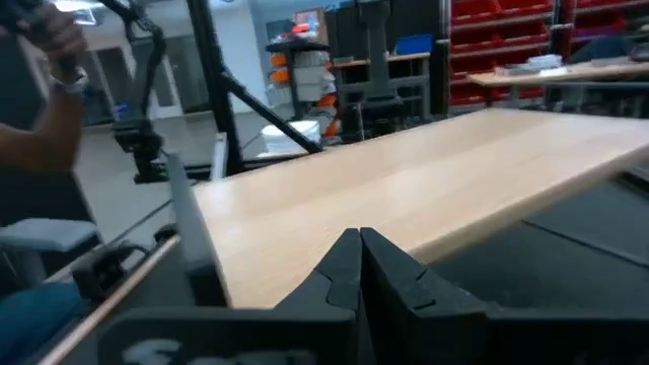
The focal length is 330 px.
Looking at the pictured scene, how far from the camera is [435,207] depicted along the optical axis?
0.676 ft

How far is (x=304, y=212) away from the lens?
0.22 metres

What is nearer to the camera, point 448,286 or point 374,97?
point 448,286

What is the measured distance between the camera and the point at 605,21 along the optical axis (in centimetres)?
346.9

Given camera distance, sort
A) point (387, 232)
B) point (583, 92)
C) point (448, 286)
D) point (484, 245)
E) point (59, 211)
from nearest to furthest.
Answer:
point (448, 286)
point (387, 232)
point (484, 245)
point (59, 211)
point (583, 92)

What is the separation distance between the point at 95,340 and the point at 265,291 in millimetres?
305

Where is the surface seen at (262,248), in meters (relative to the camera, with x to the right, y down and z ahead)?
(-0.036, 0.037, 0.188)

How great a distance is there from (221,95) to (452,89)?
3.89 metres

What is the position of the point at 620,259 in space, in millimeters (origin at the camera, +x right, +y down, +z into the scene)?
(315, 79, 347)

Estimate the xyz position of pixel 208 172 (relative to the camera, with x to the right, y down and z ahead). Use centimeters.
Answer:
(-29.3, -3.0, 82.3)

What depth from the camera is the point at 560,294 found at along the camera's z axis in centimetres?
31.4

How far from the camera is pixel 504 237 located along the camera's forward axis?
0.41 m

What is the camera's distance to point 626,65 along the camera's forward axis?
2237 millimetres

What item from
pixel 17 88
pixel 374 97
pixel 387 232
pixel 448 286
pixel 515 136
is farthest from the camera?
pixel 17 88

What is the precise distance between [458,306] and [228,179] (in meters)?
0.28

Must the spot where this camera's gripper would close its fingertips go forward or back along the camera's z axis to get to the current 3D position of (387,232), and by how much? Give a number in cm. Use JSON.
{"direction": "forward", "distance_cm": 7.6}

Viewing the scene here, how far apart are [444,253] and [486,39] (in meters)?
4.42

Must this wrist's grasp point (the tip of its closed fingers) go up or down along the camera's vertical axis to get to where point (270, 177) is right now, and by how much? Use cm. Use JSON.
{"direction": "up", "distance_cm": 2.5}

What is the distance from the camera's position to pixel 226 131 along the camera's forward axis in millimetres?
772

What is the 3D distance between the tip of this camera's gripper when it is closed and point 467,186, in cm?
15.1

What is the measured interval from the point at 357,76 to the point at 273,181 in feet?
10.77

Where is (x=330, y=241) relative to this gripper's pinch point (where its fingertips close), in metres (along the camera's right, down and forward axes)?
(-0.008, 0.013, 0.075)

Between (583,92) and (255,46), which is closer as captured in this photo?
(583,92)

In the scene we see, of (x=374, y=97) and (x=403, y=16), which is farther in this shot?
(x=403, y=16)

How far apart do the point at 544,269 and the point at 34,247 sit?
101.5cm

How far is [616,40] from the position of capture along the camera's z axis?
2608 mm

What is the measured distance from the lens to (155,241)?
548 millimetres
